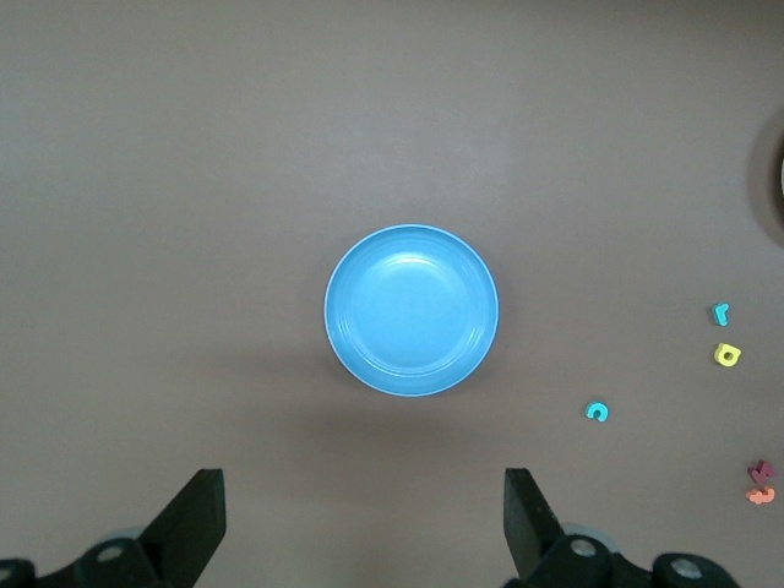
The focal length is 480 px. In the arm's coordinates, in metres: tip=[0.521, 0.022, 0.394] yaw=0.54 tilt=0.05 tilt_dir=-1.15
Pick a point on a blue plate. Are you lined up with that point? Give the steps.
Blue plate: pixel (412, 297)
Going straight down, the gripper lands at: (389, 306)
Offset right in the image ~ 0.026 m
Offset up in the image ~ 0.011 m
Image right, in the arm's axes = (cos(yaw), sin(yaw)) = (cos(0.54), sin(0.54)) = (0.858, 0.514)
Image up, in the arm's axes = (-sin(yaw), cos(yaw)) = (-0.514, 0.858)
Move = offset right * image right + offset up * image up = 0.026 * (0.858, 0.514) + 0.011 * (-0.514, 0.858) = (0.017, 0.023) m
Target = tip + move = (0.521, 0.022) + (0.017, 0.023) = (0.538, 0.045) m
Length of the move = sqrt(0.017**2 + 0.023**2) = 0.029 m
Lined up (within 0.02 m)? 0.029 >= 0.02, so no
